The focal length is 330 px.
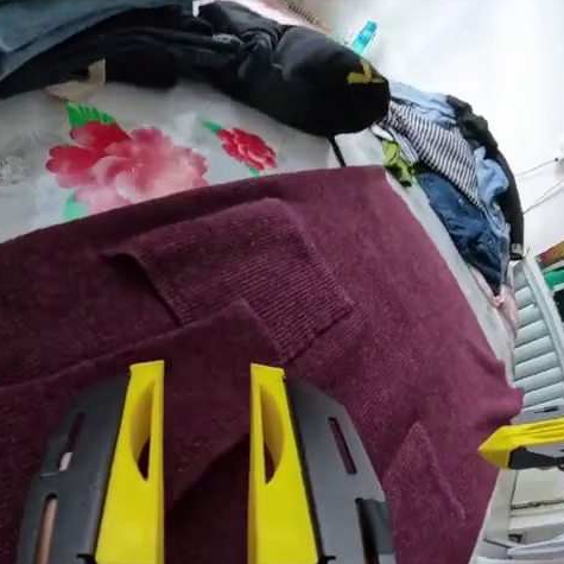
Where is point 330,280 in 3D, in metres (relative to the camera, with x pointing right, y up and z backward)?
(0.075, 0.003, -0.529)

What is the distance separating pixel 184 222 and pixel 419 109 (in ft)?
5.538

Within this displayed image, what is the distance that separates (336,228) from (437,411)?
14.97 inches

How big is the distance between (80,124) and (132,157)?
0.111m

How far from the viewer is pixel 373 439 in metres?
0.424

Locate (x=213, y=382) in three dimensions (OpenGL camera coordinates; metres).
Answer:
(-0.069, -0.101, -0.325)

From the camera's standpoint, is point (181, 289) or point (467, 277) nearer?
point (181, 289)

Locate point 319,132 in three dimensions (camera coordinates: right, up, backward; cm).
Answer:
(11.5, 41.8, -92.1)

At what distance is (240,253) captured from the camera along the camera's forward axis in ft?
1.450

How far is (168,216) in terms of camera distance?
1.316 feet

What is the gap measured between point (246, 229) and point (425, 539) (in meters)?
0.532

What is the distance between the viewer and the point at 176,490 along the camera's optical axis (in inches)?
9.65

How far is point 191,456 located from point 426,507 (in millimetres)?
398

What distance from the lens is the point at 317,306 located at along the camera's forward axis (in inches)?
18.85

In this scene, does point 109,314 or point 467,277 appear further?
point 467,277

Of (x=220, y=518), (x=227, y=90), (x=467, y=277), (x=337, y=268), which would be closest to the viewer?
(x=220, y=518)

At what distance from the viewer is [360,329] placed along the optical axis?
51.1 centimetres

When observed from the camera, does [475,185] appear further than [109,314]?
Yes

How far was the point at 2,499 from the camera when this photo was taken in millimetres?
152

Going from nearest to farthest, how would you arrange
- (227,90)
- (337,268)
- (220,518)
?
(220,518) < (337,268) < (227,90)

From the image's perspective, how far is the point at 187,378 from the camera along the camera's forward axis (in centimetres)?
30.9

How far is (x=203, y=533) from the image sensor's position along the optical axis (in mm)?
238

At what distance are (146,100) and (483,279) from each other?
1.275 meters
